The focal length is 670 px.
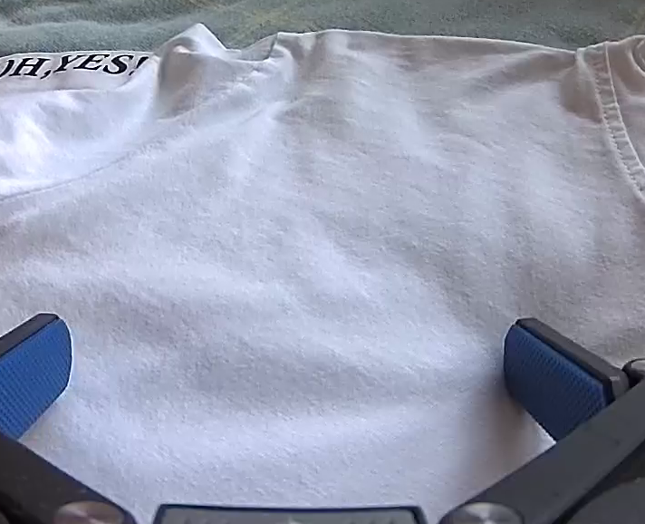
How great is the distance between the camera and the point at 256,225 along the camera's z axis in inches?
7.40

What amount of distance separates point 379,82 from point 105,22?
174 mm

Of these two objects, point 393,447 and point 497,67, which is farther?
point 497,67

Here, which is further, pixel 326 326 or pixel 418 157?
pixel 418 157

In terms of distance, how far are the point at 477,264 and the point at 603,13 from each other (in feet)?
0.536

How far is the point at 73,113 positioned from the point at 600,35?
21.3 centimetres

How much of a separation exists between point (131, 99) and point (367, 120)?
95 millimetres

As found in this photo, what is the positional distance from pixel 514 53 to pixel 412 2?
0.078 meters

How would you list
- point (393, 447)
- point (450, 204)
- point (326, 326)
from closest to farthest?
point (393, 447) → point (326, 326) → point (450, 204)

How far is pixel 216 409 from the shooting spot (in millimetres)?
145

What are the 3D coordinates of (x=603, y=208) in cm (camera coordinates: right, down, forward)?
(7.7, -1.3, 17.4)

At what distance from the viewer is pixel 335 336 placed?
0.156m

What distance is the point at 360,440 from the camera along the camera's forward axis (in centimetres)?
13.6

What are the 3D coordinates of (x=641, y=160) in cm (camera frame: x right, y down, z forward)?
(9.6, -2.8, 18.5)

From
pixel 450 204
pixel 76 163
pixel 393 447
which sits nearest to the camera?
pixel 393 447

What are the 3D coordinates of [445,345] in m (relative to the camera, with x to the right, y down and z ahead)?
(0.028, 0.019, 0.150)

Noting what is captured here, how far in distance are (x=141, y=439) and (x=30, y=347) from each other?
0.035 metres

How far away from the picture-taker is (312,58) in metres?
0.256

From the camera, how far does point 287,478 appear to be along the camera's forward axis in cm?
13.1

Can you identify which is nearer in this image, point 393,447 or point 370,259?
point 393,447

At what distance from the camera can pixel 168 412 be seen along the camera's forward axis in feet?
0.474

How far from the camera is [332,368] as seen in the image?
150 millimetres

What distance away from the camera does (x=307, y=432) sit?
138 mm
